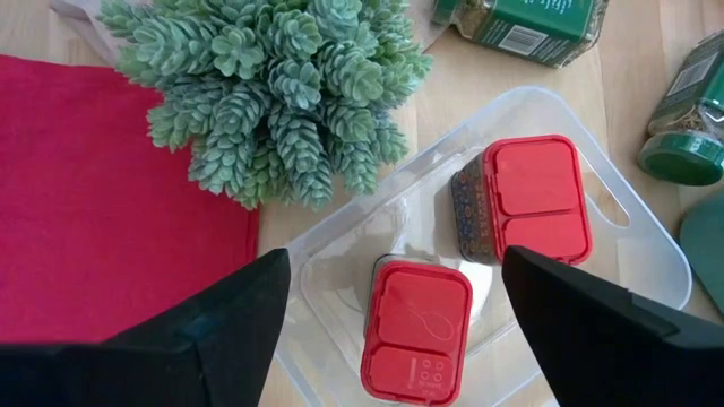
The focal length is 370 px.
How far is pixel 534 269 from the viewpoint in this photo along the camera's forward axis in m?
0.089

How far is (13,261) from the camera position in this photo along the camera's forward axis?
257 mm

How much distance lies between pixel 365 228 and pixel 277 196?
0.311 ft

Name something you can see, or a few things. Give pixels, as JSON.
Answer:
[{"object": "clear container", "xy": [634, 244]}]

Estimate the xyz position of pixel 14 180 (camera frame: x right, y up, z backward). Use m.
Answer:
(-0.250, 0.015, -0.261)

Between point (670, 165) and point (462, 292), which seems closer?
point (462, 292)

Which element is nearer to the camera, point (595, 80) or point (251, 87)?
point (251, 87)

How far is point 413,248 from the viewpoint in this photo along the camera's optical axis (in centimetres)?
26.9

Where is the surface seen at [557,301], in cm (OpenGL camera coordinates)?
(4.4, -2.2, -8.1)

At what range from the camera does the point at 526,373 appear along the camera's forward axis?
0.260 m

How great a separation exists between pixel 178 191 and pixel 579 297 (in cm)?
26.0

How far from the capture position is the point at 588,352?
72mm

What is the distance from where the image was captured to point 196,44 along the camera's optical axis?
14.3cm

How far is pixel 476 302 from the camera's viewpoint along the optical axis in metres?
0.264

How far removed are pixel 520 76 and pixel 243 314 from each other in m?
0.278

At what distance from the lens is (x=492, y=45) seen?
0.872ft

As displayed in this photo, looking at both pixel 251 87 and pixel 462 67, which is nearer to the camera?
pixel 251 87

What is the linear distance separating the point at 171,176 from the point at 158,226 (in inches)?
1.45
